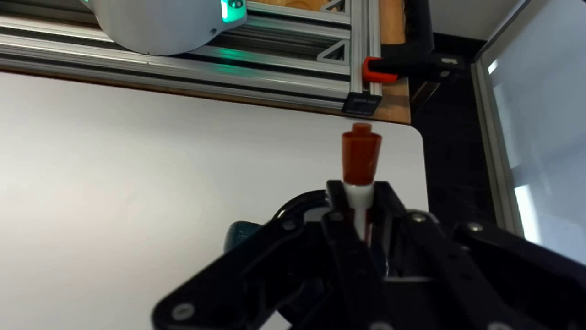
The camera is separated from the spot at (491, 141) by 130.0 cm.
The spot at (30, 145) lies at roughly 34.2 cm from the camera.
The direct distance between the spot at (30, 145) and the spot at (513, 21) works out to 155.5 cm.
